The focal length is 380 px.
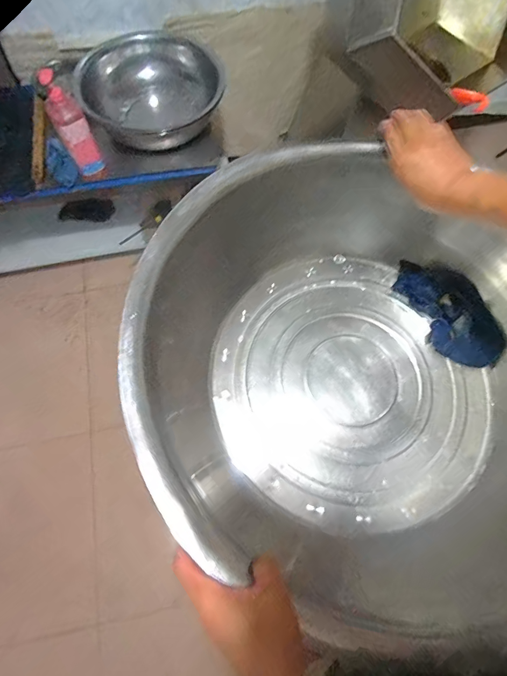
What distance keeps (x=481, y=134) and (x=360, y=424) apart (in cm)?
176.5

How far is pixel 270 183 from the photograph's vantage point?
645 mm

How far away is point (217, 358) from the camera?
60.7 cm

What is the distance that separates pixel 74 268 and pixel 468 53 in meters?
1.516

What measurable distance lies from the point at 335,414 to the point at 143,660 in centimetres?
124.2

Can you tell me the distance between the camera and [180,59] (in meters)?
1.192

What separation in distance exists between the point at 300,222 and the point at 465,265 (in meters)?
0.280

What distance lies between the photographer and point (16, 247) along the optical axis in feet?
5.069

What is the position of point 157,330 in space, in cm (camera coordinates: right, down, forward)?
(-14.1, -1.2, 56.7)

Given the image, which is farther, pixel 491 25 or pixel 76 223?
pixel 76 223

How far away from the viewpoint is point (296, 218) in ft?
2.194

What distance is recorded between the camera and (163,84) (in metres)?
1.245

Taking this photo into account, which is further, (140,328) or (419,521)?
(419,521)

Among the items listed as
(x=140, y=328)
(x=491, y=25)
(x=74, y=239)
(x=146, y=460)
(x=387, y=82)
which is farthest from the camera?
(x=74, y=239)

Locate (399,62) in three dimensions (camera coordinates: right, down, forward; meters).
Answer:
(0.297, -0.561, 0.782)

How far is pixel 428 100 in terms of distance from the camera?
2.755 ft

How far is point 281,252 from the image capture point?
0.671 meters

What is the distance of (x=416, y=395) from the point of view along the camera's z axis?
1.989 ft

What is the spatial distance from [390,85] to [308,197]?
42.3cm

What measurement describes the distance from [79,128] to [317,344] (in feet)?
2.957

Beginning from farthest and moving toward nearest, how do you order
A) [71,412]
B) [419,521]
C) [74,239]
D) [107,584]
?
1. [74,239]
2. [71,412]
3. [107,584]
4. [419,521]

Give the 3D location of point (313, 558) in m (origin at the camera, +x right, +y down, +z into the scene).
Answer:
(0.077, 0.284, 0.495)

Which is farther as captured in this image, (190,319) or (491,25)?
(491,25)
